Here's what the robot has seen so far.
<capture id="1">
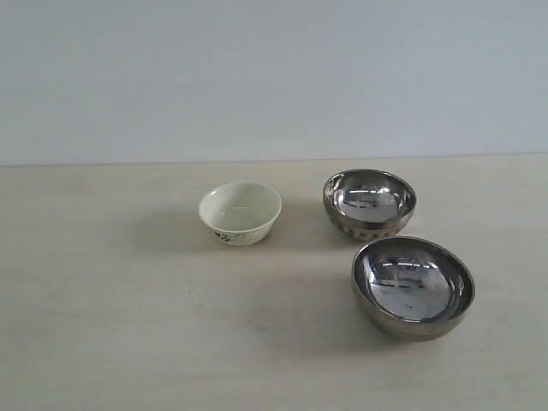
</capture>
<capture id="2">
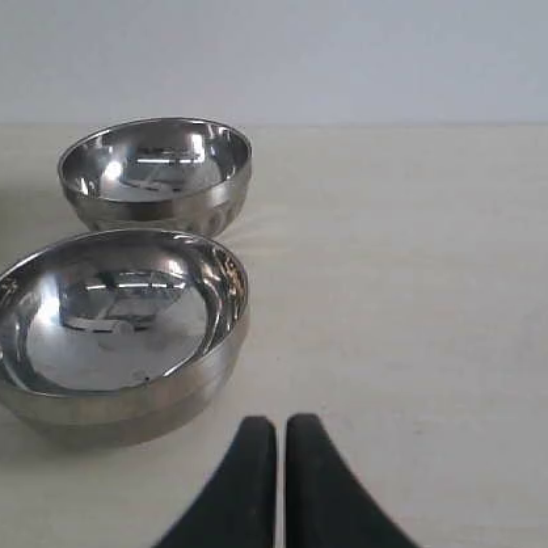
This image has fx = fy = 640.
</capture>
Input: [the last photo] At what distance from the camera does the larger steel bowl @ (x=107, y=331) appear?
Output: Around 38.8 cm.
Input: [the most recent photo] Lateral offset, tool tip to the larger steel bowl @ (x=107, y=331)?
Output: 10.3 cm left, roughly.
